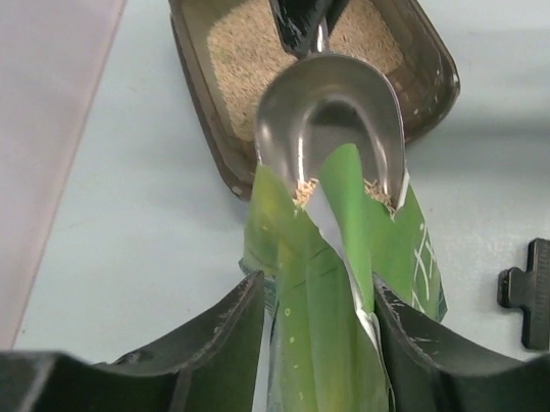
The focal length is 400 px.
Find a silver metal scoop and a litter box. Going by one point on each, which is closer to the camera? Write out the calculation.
Silver metal scoop: at (330, 101), depth ~ 21.1 cm
Litter box: at (218, 10), depth ~ 55.1 cm
Depths: 21.1 < 55.1
Closer: silver metal scoop
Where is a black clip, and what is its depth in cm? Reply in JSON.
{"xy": [525, 291], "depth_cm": 35.3}
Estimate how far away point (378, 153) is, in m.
0.203
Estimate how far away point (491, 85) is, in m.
0.437
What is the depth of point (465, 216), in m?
0.401
